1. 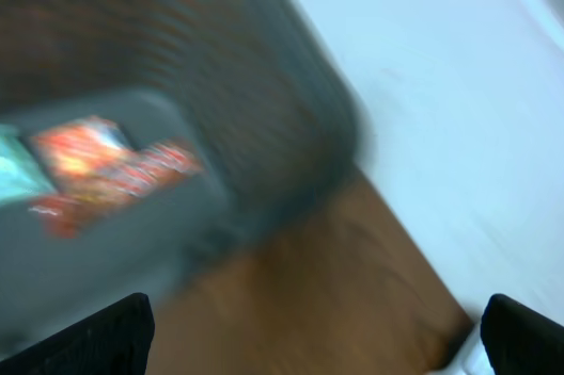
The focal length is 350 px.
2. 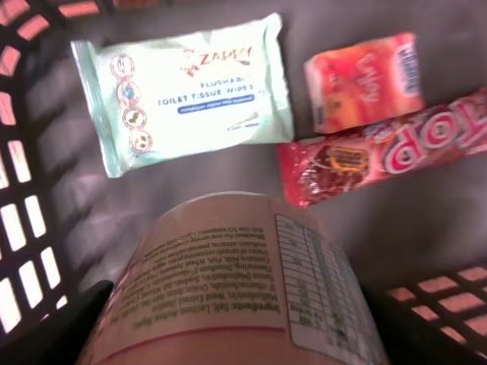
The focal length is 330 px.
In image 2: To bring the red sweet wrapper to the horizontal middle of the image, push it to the left.
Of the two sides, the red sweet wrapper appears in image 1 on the left.
